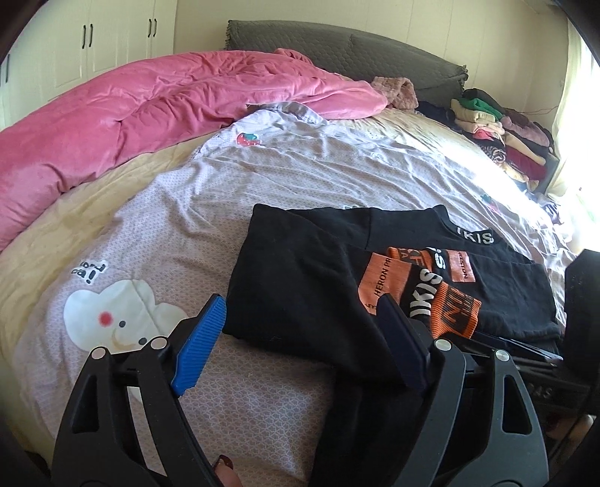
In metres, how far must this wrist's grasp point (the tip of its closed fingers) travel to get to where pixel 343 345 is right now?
0.048

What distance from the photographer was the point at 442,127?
119.1 centimetres

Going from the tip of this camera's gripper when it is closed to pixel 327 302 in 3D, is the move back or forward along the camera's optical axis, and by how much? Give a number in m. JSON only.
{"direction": "forward", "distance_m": 0.042}

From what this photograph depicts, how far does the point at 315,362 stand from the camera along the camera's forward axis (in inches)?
5.71

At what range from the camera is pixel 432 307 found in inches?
6.32

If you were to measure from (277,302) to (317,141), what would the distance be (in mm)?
365

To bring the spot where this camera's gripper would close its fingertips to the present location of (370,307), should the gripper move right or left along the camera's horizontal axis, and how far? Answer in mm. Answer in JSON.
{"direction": "right", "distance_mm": 56}

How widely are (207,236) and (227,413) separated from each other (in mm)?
173

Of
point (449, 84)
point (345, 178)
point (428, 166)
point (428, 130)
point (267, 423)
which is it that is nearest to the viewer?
point (267, 423)

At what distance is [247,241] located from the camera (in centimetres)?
21.7

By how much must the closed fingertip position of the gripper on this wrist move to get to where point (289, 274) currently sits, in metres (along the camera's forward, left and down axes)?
(0.062, 0.008, -0.005)

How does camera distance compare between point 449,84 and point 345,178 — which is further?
point 449,84

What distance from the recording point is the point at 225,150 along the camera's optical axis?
39.5 centimetres

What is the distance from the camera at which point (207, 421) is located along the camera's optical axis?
99mm

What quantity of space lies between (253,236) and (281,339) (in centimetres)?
11.0

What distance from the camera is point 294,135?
0.487m

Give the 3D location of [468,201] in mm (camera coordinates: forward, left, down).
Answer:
(383, -352, -78)

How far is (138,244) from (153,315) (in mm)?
87

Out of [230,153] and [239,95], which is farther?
[239,95]

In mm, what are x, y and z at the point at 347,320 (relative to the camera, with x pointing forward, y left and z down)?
(156, -34, 58)

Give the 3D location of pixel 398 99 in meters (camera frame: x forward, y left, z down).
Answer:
(1.284, -0.680, -0.967)

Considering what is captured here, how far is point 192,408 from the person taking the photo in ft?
0.339

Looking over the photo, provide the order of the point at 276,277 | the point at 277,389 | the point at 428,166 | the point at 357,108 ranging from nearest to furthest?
the point at 277,389 < the point at 276,277 < the point at 428,166 < the point at 357,108

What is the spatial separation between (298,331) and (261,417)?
6.7cm

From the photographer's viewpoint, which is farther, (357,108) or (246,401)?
(357,108)

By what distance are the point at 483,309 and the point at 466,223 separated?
192mm

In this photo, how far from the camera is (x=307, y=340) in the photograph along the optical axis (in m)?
0.146
